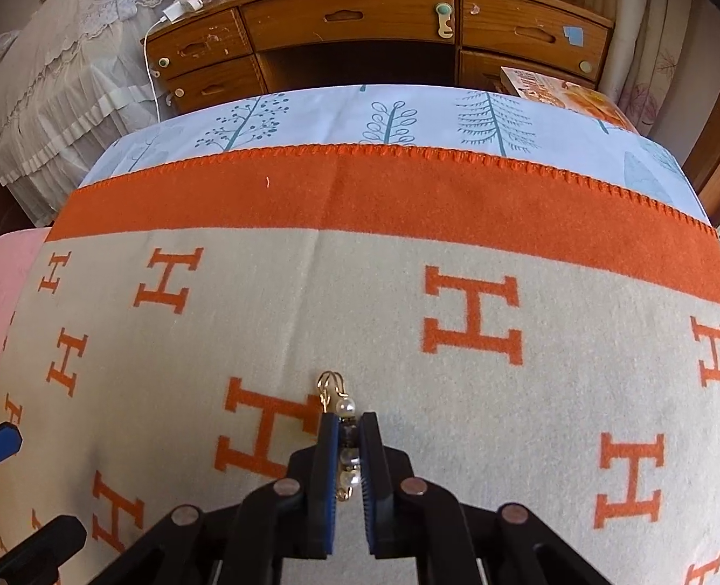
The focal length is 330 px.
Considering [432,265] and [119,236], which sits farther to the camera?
[119,236]

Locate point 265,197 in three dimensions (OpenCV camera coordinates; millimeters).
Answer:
(-58, -61, 196)

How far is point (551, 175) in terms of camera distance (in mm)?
182

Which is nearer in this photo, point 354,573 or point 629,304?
point 354,573

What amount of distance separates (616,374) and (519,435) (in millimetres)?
62

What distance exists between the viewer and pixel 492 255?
0.157 metres

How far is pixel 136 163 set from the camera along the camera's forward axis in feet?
0.868

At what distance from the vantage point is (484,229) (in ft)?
0.542

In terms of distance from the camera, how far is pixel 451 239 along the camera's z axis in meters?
0.164

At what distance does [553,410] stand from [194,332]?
0.582 ft

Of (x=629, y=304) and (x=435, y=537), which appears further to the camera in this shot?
(x=629, y=304)

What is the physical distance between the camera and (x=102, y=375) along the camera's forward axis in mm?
152

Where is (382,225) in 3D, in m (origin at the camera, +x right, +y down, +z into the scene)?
(0.012, -0.035, 0.173)

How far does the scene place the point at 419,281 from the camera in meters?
0.154

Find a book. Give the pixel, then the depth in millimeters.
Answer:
[562,97], 413 millimeters

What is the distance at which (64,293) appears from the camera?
0.634ft

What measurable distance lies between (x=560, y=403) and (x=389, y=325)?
85mm

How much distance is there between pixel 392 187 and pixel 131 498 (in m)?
0.226
